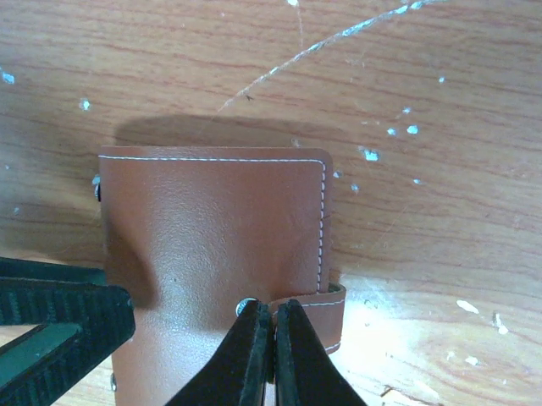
The bench at x=424, y=85 sits 10 centimetres from the camera.
Between the holder at x=212, y=228 and the point at x=33, y=239, the one that lies farther from the camera is the point at x=33, y=239.
The camera is separated from the point at x=437, y=358 by 12 centimetres.
The distance between the lens and the point at x=114, y=190 is 11 centimetres.
The bench at x=424, y=85 and the holder at x=212, y=228 sit about 8 centimetres from each other.
